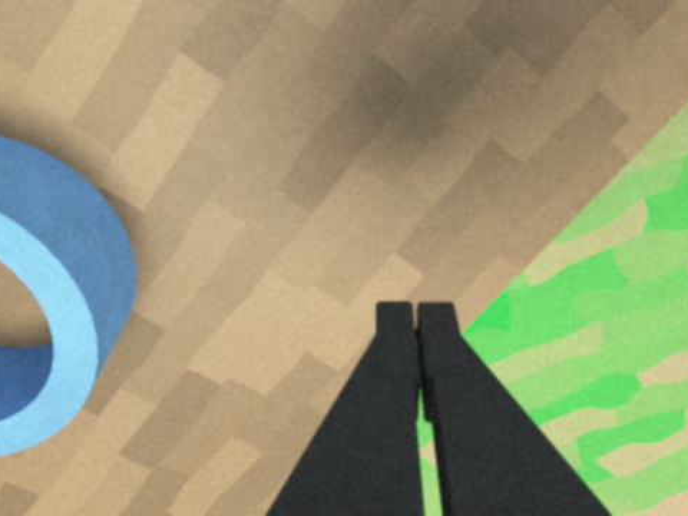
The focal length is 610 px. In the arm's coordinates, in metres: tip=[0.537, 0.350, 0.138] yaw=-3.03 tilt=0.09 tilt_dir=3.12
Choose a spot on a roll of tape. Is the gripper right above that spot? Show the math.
Roll of tape: at (49, 254)
Spot straight below the gripper: (382, 203)
Error right in the image ≈ -0.104 m
Error up in the image ≈ 0.007 m, ignoring height (the point only appears below the landing spot because of the viewpoint)
Image right, in the arm's axes = (cos(yaw), sin(yaw)) = (cos(-3.03), sin(-3.03)) = (-0.994, -0.111)
Image up, in the arm's axes = (-sin(yaw), cos(yaw)) = (0.111, -0.994)
Move = error right × image right + error up × image up = -0.104 × (-0.994, -0.111) + 0.007 × (0.111, -0.994) = (0.104, 0.005) m
Goal = tip + move = (0.537, 0.350) + (0.104, 0.005) = (0.641, 0.355) m
Distance to move = √(0.104² + 0.005²) = 0.104 m
Lined up (within 0.02 m)? 0.104 ≥ 0.02, so no
